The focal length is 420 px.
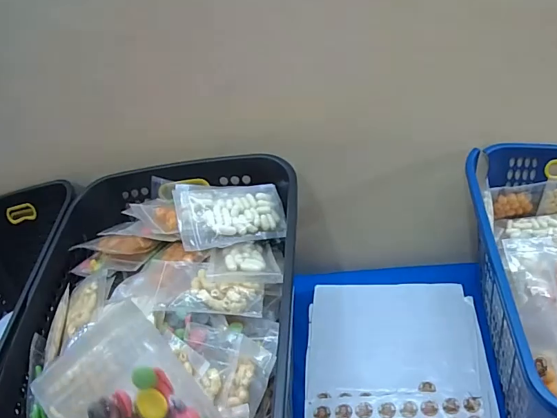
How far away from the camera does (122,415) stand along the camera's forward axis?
238 mm

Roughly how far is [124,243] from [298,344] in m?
0.402

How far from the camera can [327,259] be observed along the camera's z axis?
35.54 inches

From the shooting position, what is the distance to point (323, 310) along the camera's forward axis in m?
0.872

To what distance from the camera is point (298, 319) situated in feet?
2.886

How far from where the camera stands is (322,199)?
2.805 ft

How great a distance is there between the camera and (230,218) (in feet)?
2.075

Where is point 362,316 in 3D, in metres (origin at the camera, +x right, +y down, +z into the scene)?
(0.171, 0.221, 0.838)

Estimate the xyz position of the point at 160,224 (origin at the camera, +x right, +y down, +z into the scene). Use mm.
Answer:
(-182, 16, 632)

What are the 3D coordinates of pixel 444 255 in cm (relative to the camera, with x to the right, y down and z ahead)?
(34.8, 9.4, 83.7)

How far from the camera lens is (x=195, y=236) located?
60.1 cm

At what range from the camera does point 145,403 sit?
0.240 m

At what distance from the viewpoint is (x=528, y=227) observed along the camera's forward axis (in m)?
0.697
